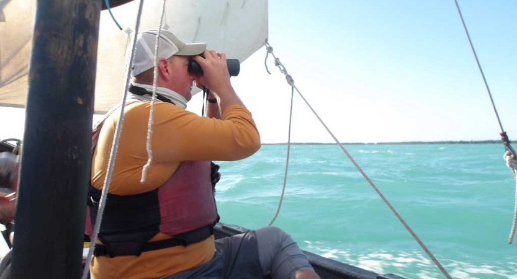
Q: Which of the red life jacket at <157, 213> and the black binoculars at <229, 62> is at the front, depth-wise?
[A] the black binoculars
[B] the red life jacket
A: B
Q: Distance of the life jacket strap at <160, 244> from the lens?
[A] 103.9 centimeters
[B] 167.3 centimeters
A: B
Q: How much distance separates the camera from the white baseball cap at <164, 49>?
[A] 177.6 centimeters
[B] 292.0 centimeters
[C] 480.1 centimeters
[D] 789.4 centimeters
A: A
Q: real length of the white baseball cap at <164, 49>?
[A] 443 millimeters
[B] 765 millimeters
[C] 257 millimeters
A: C
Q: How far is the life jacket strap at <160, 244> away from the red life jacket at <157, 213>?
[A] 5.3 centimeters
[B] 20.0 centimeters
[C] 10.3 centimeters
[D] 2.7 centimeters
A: C
